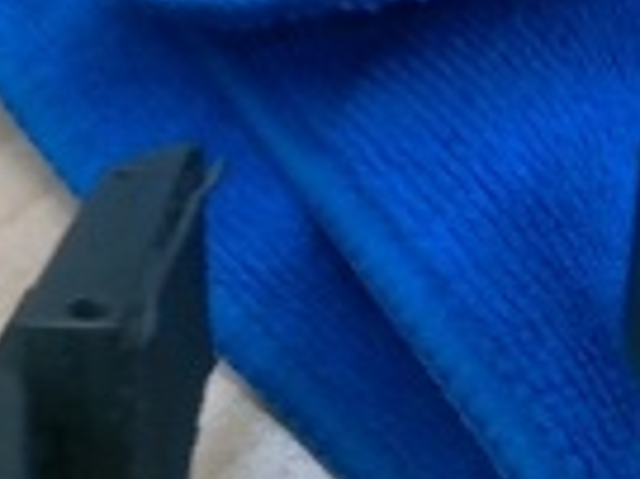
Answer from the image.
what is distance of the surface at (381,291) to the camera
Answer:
10.5 centimeters.
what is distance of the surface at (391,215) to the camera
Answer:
10.7 centimeters.
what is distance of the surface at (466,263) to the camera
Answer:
10.2 centimeters.
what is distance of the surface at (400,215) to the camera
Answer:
10.7 centimeters.
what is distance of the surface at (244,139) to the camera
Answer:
11.9 centimeters.
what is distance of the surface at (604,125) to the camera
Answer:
11.4 centimeters.
